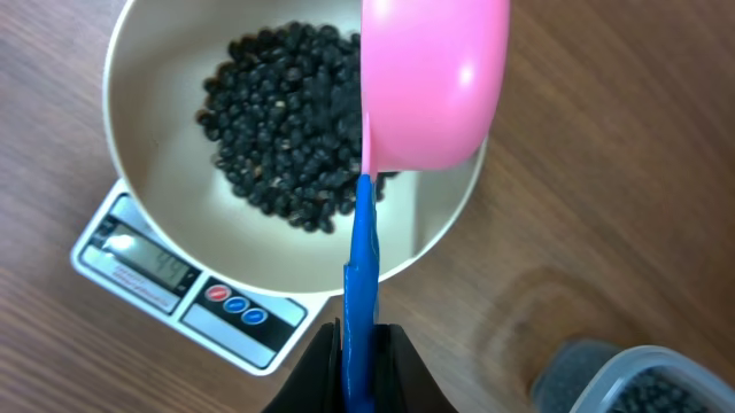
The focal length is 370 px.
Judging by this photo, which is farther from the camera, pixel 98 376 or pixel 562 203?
pixel 562 203

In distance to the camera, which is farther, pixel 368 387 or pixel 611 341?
pixel 611 341

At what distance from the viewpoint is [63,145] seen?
0.242 meters

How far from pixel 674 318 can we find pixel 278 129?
1.233 ft

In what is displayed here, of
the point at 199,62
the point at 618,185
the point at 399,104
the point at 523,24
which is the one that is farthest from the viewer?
the point at 618,185

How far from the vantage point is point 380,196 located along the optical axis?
23.0cm

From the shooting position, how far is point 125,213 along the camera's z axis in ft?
0.757

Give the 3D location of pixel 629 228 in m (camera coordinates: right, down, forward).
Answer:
(0.227, 0.020, 0.315)

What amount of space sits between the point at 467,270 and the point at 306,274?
0.508 ft

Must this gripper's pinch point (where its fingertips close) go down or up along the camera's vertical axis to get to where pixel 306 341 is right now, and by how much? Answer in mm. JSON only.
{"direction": "down", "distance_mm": 67}

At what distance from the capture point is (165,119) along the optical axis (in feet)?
0.613

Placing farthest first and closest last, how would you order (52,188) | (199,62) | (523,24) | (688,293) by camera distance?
(688,293) > (523,24) > (52,188) > (199,62)

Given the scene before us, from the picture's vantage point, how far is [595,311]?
1.037 feet

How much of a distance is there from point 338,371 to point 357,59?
19.0cm

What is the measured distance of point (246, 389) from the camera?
0.274 meters

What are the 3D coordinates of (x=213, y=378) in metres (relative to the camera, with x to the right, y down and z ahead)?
(-0.110, 0.126, 0.270)

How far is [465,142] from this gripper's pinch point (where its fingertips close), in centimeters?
6.5

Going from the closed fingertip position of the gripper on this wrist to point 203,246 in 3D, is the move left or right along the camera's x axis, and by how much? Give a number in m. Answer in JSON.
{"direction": "left", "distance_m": 0.075}

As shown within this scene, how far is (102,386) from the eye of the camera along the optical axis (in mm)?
258

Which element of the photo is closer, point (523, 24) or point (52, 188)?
point (52, 188)

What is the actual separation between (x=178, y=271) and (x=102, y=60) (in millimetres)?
147

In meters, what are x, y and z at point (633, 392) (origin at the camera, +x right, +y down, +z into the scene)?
(0.190, 0.132, 0.259)

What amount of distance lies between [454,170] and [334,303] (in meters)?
0.143

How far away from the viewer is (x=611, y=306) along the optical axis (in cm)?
31.8

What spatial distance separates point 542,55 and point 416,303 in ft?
0.714

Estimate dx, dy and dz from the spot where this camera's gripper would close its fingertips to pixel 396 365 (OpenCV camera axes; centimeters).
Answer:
(0.6, -0.5, -2.5)

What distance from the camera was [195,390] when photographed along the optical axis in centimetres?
26.8
